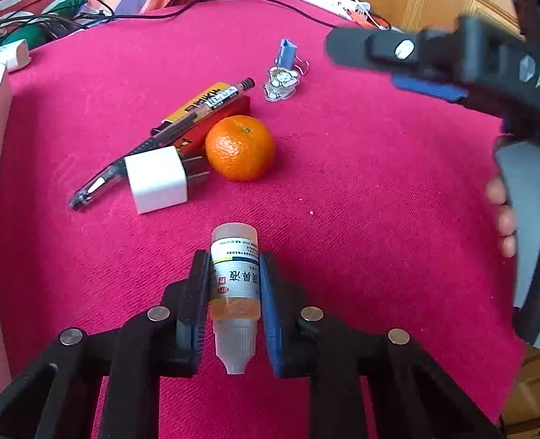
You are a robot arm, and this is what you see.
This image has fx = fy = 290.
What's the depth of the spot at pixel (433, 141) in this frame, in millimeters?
238
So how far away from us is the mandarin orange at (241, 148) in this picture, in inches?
6.1
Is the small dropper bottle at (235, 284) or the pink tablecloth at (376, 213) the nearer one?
small dropper bottle
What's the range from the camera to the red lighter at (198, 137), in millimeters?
169
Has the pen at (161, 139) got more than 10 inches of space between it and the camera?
no
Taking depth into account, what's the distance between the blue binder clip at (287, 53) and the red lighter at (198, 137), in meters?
0.121
